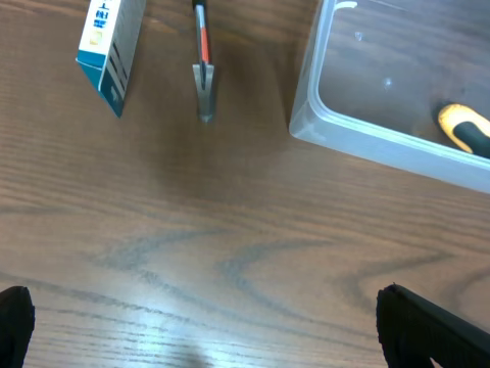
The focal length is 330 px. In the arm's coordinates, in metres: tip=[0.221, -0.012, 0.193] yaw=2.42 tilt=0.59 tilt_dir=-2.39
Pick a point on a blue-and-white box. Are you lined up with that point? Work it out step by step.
Blue-and-white box: at (113, 19)
Going straight down, the gripper lands at: (197, 251)
Offset right in the image ≈ -0.066 m
Offset up in the image ≈ 0.169 m
Image right, in the arm's axes = (cos(yaw), sin(yaw)) = (cos(2.42), sin(2.42)) = (-0.751, 0.661)
Image up, in the arm's axes = (-sin(yaw), cos(yaw)) = (-0.661, -0.751)
Move = offset right × image right + offset up × image up = -0.066 × (-0.751, 0.661) + 0.169 × (-0.661, -0.751) = (-0.062, -0.171) m
Goal = tip + move = (0.221, -0.012) + (-0.062, -0.171) = (0.159, -0.183) m
Length of the move = √((-0.062)² + (-0.171)²) = 0.182 m
Lined up (within 0.02 m)? 0.182 ≥ 0.02, so no
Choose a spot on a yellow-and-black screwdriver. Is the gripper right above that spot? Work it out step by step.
Yellow-and-black screwdriver: at (472, 132)
Going straight down, the gripper lands at: (197, 251)
Offset right in the image ≈ 0.246 m
Offset up in the image ≈ 0.110 m
Image right, in the arm's axes = (cos(yaw), sin(yaw)) = (cos(2.42), sin(2.42)) = (-0.751, 0.661)
Image up, in the arm's axes = (-sin(yaw), cos(yaw)) = (-0.661, -0.751)
Move = offset right × image right + offset up × image up = 0.246 × (-0.751, 0.661) + 0.110 × (-0.661, -0.751) = (-0.257, 0.080) m
Goal = tip + move = (0.221, -0.012) + (-0.257, 0.080) = (-0.036, 0.068) m
Length of the move = √((-0.257)² + 0.080²) = 0.269 m
Lined up (within 0.02 m)? 0.269 ≥ 0.02, so no
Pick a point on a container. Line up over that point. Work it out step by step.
Container: at (406, 55)
Going straight down, the gripper lands at: (197, 251)
Offset right in the image ≈ 0.207 m
Offset up in the image ≈ 0.195 m
Image right, in the arm's axes = (cos(yaw), sin(yaw)) = (cos(2.42), sin(2.42)) = (-0.751, 0.661)
Image up, in the arm's axes = (-sin(yaw), cos(yaw)) = (-0.661, -0.751)
Move = offset right × image right + offset up × image up = 0.207 × (-0.751, 0.661) + 0.195 × (-0.661, -0.751) = (-0.284, -0.010) m
Goal = tip + move = (0.221, -0.012) + (-0.284, -0.010) = (-0.063, -0.022) m
Length of the move = √((-0.284)² + (-0.010)²) = 0.284 m
Lined up before the move (within 0.02 m)? 0.284 ≥ 0.02, so no
